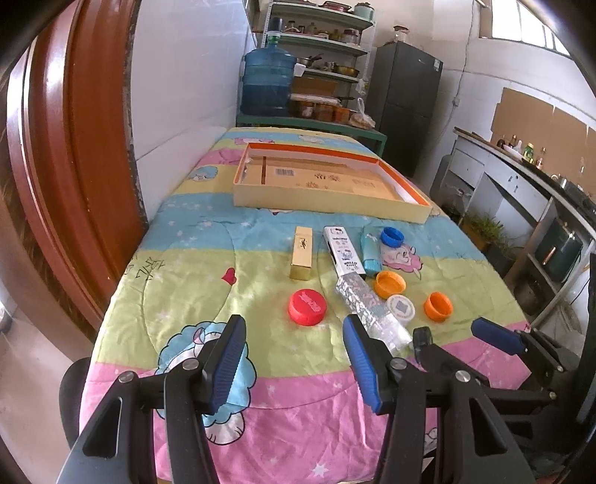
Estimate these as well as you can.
Between pixel [312, 222] and the white printed box seen at [343, 250], the greater distance from the camera belongs to pixel [312, 222].
Between the shallow open cardboard tray seen at [328, 199] and the light blue box seen at [371, 250], the greater distance from the camera belongs to the shallow open cardboard tray.
Between the gold box seen at [302, 252] and pixel [346, 439], the greater distance from the camera belongs to the gold box seen at [302, 252].
Between pixel [150, 238] and the dark fridge seen at [406, 104], the greater distance from the camera belongs to the dark fridge seen at [406, 104].
Between pixel [287, 294] and pixel [193, 223], the greater distance from the camera belongs to pixel [193, 223].
